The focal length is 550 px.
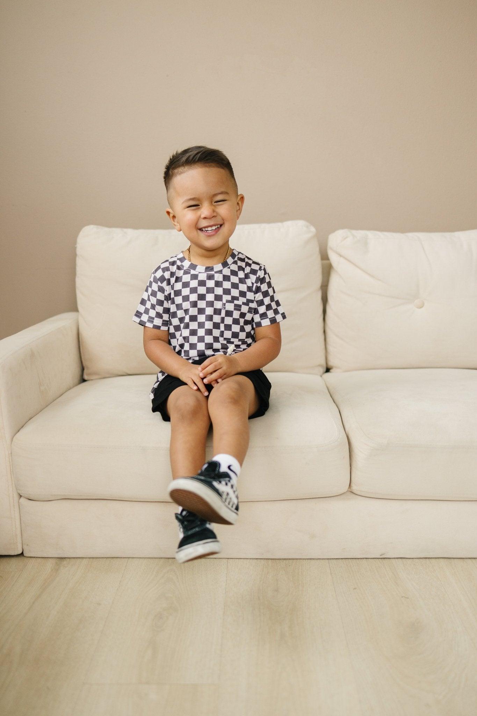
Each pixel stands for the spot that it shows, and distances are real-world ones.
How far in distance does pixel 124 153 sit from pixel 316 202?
0.77 meters

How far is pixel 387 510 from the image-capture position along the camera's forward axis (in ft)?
4.49

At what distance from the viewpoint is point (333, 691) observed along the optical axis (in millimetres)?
1001

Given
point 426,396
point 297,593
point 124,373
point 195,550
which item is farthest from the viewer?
point 124,373

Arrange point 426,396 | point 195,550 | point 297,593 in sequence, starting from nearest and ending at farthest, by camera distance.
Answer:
1. point 195,550
2. point 297,593
3. point 426,396

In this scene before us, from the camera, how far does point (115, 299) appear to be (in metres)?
1.81

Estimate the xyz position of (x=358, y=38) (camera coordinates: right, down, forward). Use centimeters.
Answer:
(44, -118, 202)

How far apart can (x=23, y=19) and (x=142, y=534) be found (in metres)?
1.87

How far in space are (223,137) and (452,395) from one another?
1.27m

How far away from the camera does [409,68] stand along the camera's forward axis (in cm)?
204

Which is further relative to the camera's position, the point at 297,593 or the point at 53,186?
the point at 53,186

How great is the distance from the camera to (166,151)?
209 cm

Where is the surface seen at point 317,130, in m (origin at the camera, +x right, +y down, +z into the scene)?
(0.30, -0.87, 2.09)

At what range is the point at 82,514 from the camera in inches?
54.8

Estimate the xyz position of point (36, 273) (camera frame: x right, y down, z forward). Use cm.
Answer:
(-81, -34, 219)

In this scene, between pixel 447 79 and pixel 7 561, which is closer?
pixel 7 561

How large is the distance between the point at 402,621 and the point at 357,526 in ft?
0.81

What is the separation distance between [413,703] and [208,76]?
2021 millimetres

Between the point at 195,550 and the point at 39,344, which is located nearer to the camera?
the point at 195,550

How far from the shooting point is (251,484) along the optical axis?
4.34ft

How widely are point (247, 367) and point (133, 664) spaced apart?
2.34ft

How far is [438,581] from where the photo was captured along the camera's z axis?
1310 millimetres

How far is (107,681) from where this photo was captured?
1.03 m
